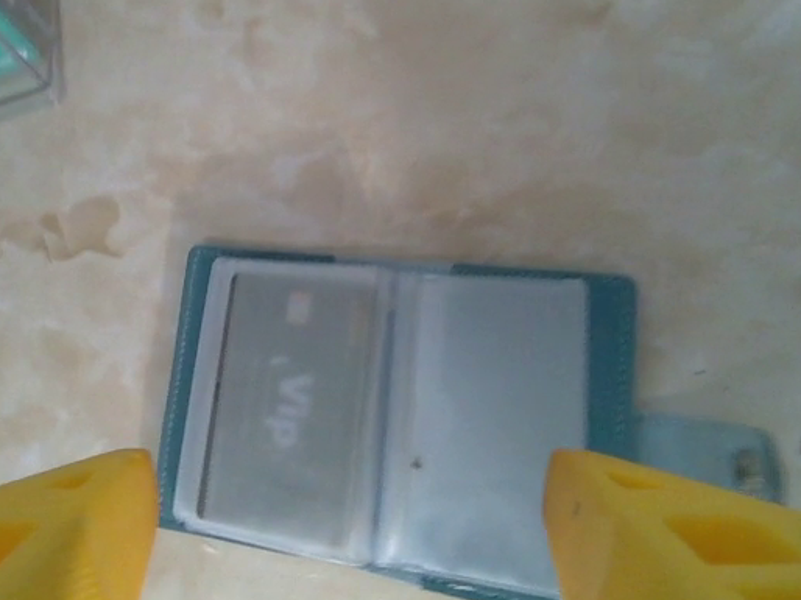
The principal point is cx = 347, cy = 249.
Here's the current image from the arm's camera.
Operator: Relative to the gripper's fingertips, what are the x, y and z of the grey credit card? Camera axes x right, y down, z forward; units millimetres.
Robot: [-21, 35, 112]
